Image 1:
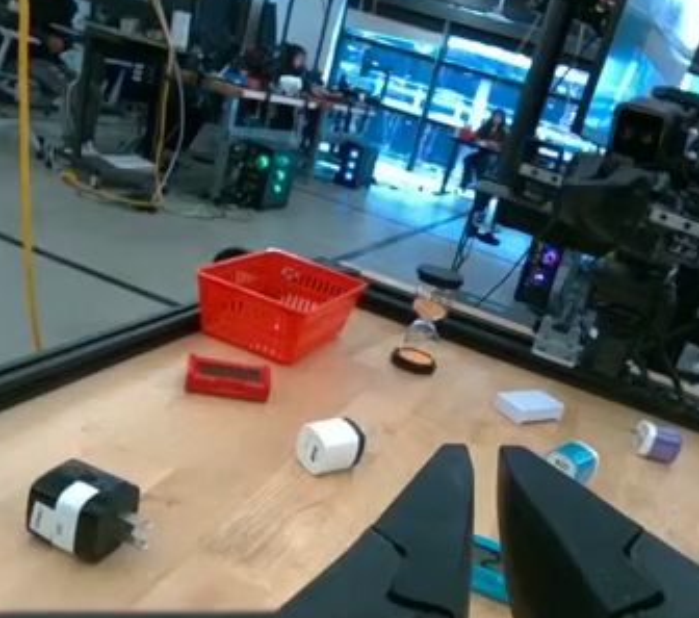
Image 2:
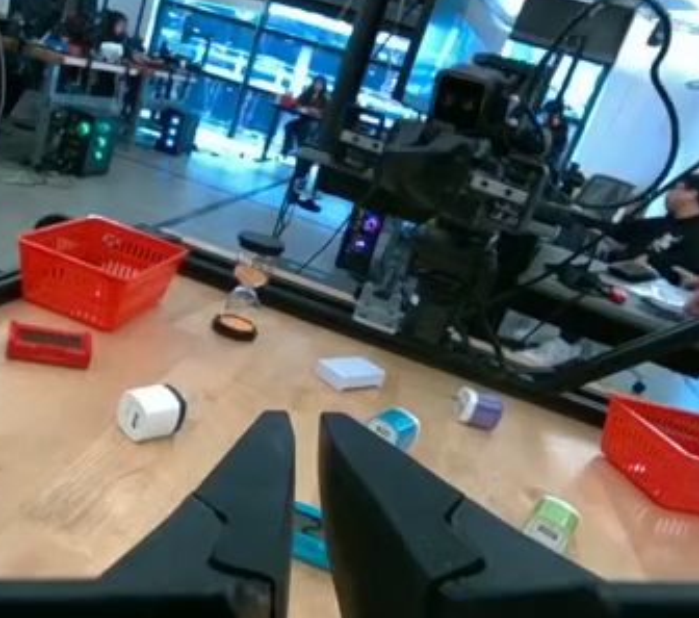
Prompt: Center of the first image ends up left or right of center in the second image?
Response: left

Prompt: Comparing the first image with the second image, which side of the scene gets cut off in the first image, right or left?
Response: right

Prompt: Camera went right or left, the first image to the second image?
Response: right

